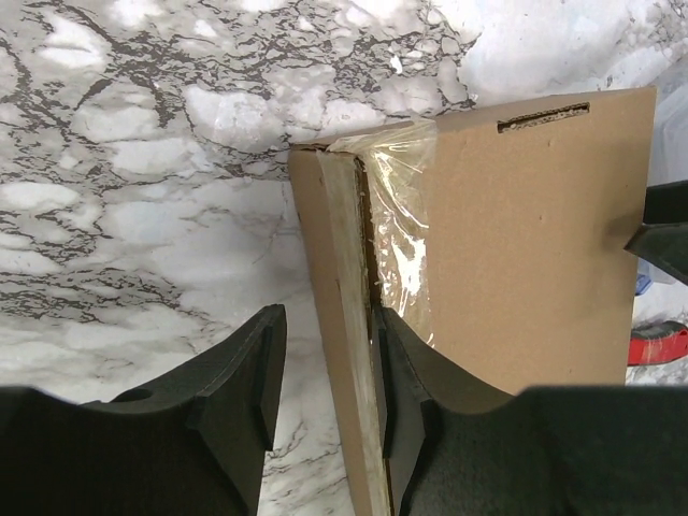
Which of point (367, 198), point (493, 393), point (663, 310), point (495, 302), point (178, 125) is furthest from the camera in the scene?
point (663, 310)

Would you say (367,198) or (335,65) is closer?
(367,198)

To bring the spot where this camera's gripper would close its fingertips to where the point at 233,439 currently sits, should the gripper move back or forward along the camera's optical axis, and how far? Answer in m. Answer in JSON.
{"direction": "back", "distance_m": 0.069}

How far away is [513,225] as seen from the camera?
0.18 meters

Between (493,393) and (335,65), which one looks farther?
(335,65)

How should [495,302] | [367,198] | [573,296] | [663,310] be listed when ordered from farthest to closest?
1. [663,310]
2. [573,296]
3. [495,302]
4. [367,198]

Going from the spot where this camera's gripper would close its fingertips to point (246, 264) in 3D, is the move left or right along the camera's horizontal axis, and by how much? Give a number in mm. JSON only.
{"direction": "left", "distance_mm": 38}

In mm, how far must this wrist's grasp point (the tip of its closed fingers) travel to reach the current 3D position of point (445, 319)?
50

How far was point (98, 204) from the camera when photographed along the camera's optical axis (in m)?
0.15

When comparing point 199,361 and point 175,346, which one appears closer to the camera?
point 199,361

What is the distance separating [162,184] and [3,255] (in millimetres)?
57

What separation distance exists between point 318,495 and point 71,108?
0.23 metres

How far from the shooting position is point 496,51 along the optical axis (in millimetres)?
231

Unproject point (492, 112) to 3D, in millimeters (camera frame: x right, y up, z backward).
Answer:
(67, 70, -195)

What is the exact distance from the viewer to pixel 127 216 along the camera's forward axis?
0.16m

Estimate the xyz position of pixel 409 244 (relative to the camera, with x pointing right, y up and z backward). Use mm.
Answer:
(21, 6, -145)

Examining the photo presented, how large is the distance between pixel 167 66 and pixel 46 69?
37 mm

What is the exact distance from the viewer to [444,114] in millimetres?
222

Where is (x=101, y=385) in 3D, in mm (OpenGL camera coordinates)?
(-98, -49, -166)

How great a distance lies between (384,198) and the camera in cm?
13.6

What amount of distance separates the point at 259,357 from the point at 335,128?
4.83 inches

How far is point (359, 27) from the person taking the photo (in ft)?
0.61

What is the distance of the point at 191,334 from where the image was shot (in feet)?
0.59

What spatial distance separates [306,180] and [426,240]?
2.09 inches

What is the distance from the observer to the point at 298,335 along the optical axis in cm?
20.8

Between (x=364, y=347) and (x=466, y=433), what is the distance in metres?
0.11

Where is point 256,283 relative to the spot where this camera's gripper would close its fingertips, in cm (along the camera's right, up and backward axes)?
(-3.4, 1.0, -4.1)
